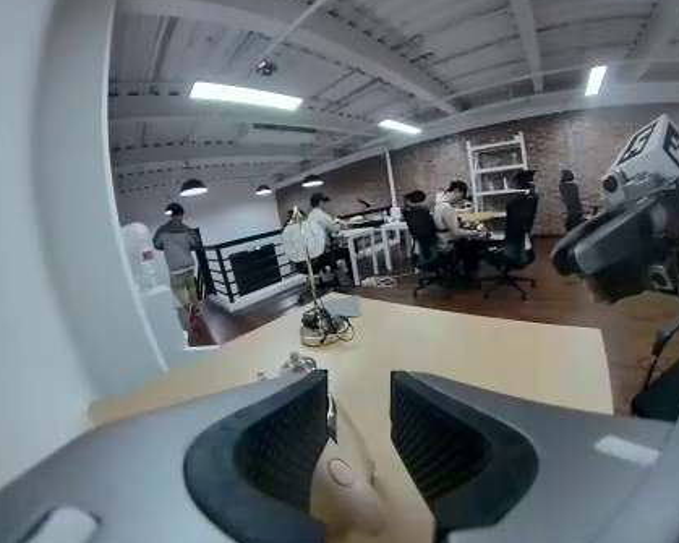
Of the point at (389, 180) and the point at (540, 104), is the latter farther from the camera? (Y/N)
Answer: N
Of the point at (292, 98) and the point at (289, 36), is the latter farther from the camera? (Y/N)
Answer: N
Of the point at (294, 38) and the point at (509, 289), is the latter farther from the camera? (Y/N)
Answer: Y
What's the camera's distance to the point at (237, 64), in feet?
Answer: 7 ft
